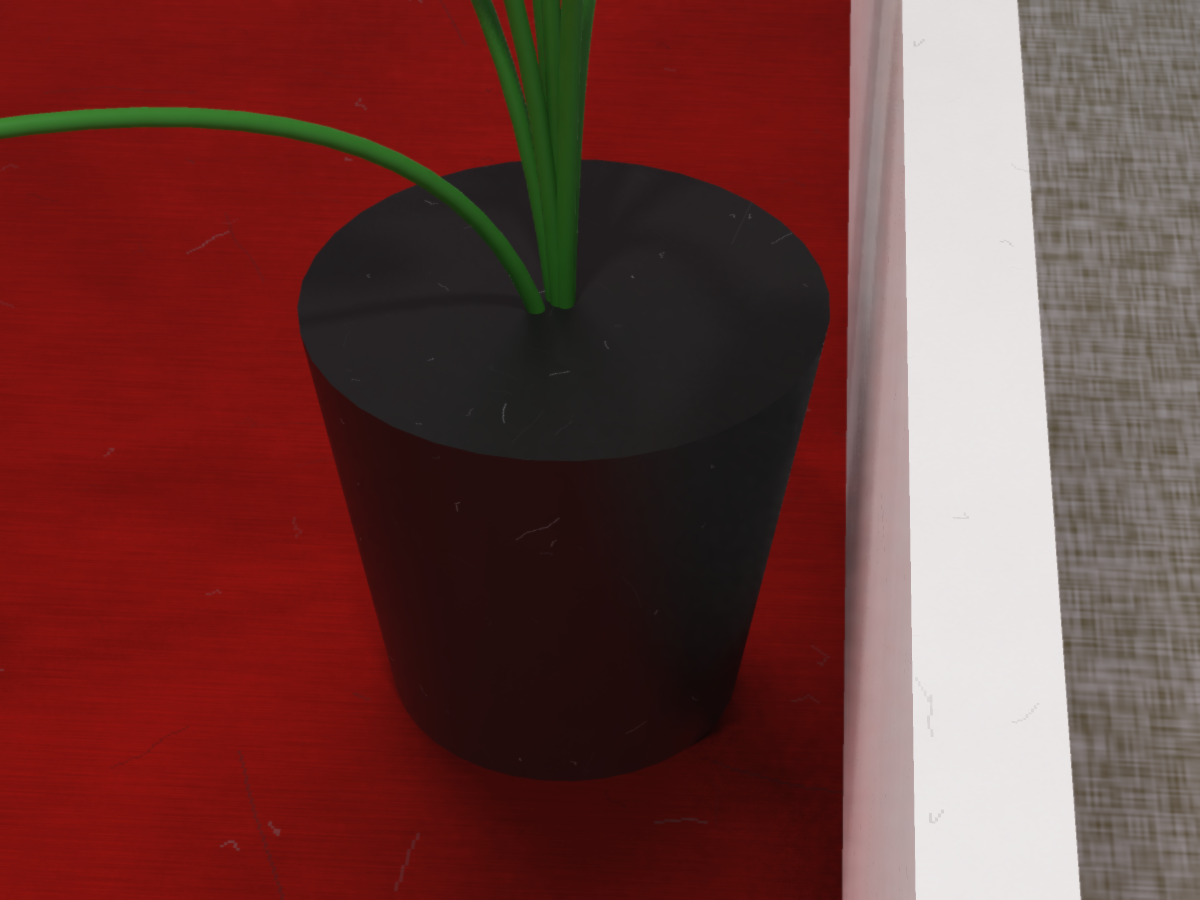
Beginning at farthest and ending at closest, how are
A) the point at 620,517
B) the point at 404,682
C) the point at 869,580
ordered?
the point at 404,682 > the point at 620,517 > the point at 869,580

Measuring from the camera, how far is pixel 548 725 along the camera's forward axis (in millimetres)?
746

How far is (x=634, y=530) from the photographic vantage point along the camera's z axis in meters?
0.702

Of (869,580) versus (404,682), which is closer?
(869,580)

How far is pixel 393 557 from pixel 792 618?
121mm

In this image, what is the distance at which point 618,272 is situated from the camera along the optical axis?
73.8 cm

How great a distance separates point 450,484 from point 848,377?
0.202m

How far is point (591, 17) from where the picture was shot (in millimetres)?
685

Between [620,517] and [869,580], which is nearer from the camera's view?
[869,580]

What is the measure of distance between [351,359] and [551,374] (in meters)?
0.043

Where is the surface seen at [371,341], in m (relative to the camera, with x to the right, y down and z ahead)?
(-0.049, -0.023, 0.717)

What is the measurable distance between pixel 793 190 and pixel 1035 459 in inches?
19.12

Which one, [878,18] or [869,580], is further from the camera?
[878,18]

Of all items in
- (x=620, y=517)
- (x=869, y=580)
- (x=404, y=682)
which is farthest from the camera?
(x=404, y=682)

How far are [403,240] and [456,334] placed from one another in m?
0.039

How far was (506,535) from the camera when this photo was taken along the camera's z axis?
27.63 inches

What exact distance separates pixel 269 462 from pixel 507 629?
150 millimetres

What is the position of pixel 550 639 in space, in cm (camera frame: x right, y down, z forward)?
(-1.1, 4.1, 72.4)

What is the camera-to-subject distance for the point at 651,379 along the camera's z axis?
70.6cm

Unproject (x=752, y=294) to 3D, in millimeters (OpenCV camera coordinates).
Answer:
(33, -34, 731)

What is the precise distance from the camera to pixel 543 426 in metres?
0.693

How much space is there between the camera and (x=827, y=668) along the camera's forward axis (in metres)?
0.791

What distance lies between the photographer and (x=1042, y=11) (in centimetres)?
290.2
